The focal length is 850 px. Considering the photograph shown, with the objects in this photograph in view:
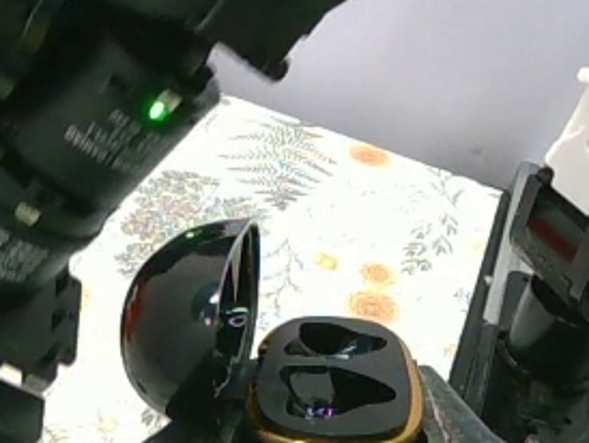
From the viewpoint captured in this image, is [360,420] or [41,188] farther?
[41,188]

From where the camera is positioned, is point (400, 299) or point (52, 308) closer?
point (52, 308)

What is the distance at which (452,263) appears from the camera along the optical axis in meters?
0.649

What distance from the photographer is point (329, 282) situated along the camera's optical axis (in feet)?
1.965

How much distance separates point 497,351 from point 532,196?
4.75 inches

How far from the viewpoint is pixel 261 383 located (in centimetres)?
11.9

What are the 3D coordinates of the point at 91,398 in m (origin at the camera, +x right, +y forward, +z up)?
(-0.112, 0.467, -0.098)

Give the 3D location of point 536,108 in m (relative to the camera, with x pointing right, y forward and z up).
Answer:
(0.223, 0.773, 0.103)

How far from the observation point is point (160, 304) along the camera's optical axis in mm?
113

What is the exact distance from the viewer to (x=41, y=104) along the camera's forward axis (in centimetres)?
24.8

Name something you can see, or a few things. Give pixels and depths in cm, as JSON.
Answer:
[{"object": "charging case", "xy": [329, 422], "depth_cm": 11.2}]

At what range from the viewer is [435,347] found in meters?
0.563

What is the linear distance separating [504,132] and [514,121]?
0.015m

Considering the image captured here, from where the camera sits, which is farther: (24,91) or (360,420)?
(24,91)

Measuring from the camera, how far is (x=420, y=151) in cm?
82.9

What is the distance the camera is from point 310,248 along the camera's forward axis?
628 millimetres

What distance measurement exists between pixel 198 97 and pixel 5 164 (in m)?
0.061

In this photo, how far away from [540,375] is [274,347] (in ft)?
1.432
